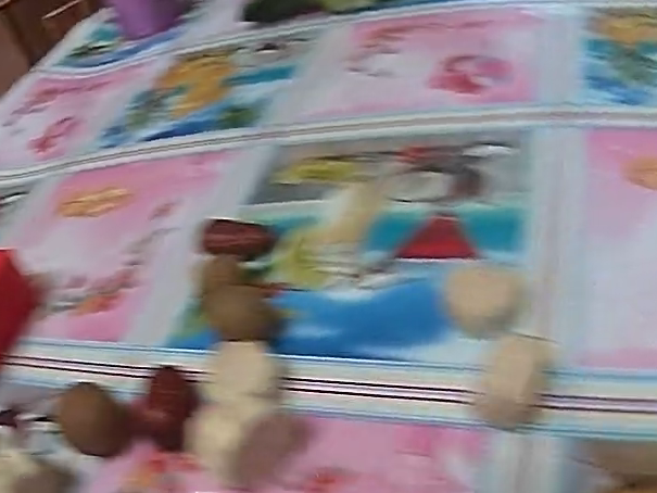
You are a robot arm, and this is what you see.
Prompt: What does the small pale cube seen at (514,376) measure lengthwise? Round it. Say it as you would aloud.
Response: one inch

